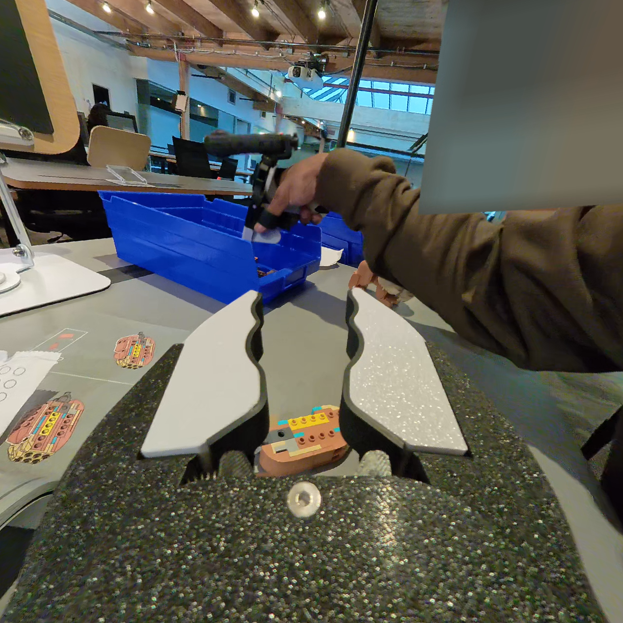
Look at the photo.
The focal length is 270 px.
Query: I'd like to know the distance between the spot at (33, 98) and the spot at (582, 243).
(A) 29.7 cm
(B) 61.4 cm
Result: (B)
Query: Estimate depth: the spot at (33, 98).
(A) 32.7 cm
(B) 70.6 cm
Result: (A)
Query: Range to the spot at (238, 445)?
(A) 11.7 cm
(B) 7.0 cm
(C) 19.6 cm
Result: (B)
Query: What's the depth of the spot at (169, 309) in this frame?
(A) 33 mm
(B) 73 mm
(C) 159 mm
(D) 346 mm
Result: (D)
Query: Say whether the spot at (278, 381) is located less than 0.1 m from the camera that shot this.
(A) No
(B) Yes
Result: (A)
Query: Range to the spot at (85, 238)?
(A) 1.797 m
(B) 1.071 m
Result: (A)
